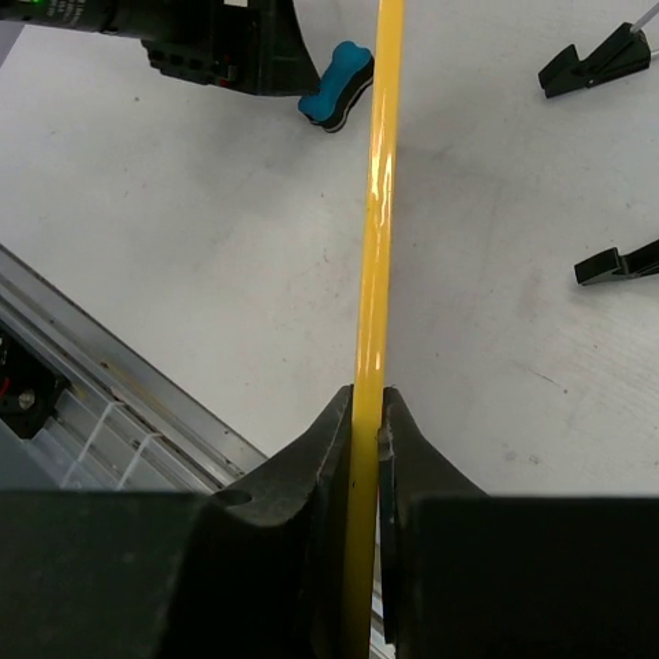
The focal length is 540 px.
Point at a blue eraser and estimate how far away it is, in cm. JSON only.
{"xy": [348, 76], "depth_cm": 43.8}
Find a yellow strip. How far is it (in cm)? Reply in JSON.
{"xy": [360, 481], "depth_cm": 11.1}
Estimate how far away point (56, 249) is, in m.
0.55
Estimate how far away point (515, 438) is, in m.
0.35
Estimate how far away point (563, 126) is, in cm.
38.5
